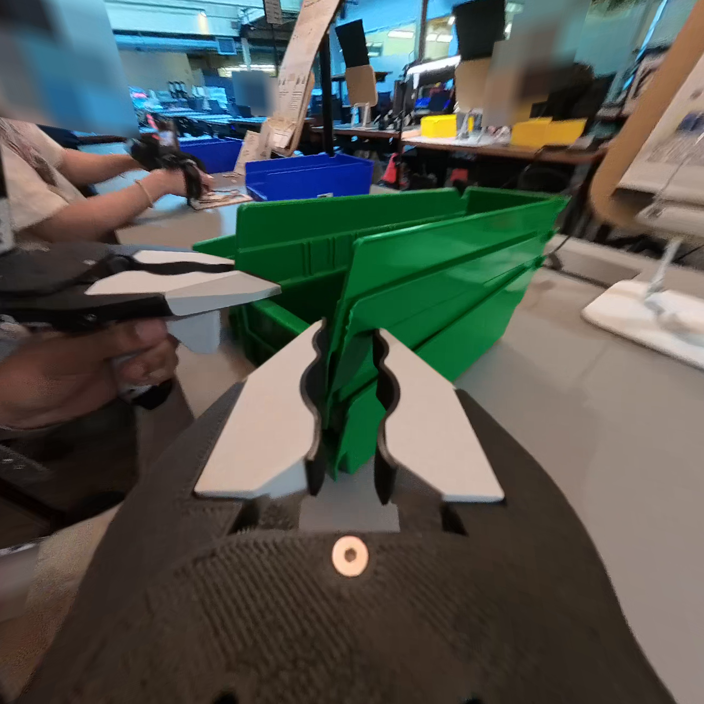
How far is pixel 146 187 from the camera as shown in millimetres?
725

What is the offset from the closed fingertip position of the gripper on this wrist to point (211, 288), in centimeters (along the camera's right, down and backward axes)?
(-8.4, -2.3, -2.4)

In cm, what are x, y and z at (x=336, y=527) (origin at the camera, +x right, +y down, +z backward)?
(-1.1, 12.7, -21.4)

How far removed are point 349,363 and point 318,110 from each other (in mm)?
5340

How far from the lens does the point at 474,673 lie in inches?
1.52

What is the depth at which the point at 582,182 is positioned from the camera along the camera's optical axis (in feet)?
5.577

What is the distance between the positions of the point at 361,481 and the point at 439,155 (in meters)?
2.405

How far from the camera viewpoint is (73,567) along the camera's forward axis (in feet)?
0.875

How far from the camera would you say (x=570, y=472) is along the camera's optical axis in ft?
0.790

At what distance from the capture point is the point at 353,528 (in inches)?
8.38

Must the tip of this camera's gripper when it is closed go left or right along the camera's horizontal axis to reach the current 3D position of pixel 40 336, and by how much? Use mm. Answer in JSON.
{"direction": "left", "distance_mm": 193}

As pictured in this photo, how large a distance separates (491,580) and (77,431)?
155.8 cm

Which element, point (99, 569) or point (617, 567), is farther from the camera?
point (617, 567)

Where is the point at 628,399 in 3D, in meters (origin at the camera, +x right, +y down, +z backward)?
(0.278, 0.048, -0.297)

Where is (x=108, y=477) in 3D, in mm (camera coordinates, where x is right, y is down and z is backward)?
(-837, 431, -1016)

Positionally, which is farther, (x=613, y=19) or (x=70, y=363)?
(x=613, y=19)

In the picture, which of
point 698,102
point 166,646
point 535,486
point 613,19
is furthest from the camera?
point 613,19

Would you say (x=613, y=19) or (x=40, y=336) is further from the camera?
(x=613, y=19)

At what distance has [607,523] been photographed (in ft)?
0.697

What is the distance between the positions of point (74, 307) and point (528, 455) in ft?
0.675

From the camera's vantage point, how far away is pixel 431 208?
0.289 m

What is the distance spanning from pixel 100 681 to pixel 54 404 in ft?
0.752

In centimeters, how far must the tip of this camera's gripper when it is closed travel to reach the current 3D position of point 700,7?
47.5

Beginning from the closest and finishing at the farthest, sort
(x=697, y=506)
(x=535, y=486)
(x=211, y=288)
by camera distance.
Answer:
(x=535, y=486) < (x=211, y=288) < (x=697, y=506)

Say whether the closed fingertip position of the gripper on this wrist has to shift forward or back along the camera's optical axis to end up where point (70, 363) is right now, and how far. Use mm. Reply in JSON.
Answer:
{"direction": "forward", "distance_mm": 31}

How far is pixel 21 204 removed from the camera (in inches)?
22.76

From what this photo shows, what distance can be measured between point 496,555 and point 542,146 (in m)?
2.060
